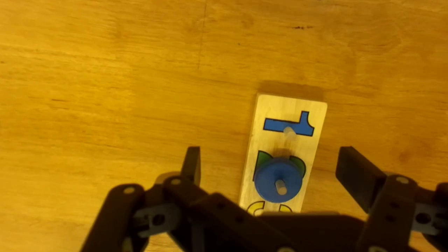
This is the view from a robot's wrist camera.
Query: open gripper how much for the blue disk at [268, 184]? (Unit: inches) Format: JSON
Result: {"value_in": 1.5}
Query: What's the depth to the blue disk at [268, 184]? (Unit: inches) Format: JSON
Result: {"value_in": 8.3}
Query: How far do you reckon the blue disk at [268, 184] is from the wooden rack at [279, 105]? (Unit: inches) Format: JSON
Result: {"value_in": 2.6}
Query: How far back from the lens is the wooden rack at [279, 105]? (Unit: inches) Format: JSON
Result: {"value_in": 8.0}
